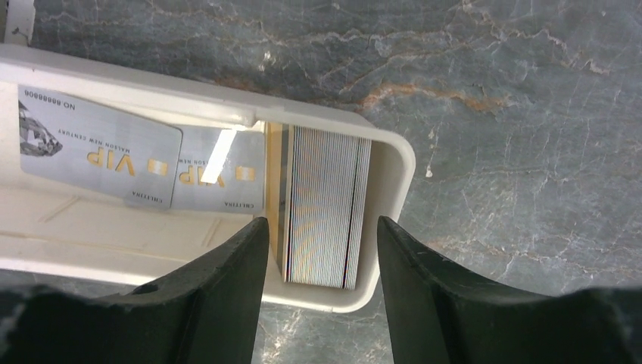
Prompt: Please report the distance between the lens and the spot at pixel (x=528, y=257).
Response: 237 millimeters

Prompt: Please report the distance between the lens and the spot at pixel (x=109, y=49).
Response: 173 millimeters

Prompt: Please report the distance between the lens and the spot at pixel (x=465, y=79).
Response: 185 millimeters

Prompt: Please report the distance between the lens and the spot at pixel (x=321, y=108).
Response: 169 millimeters

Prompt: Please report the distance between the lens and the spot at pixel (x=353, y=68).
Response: 180 millimeters

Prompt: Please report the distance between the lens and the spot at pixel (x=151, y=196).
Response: 199 millimeters

